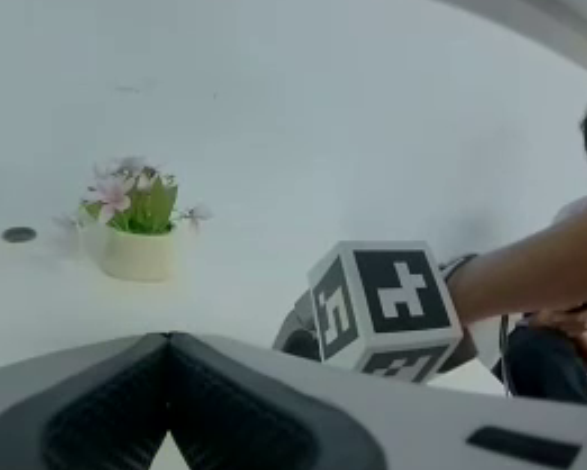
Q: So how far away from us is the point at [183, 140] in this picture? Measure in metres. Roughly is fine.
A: Roughly 0.61 m from the viewpoint.
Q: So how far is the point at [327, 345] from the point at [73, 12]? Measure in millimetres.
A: 648 mm
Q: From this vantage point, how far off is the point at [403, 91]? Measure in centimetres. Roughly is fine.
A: The point at [403, 91] sits about 73 cm away.
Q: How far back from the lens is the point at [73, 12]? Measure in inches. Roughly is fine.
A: Close to 17 in.
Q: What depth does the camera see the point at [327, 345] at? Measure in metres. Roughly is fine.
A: Close to 0.22 m.
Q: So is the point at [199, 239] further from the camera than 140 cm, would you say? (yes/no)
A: no
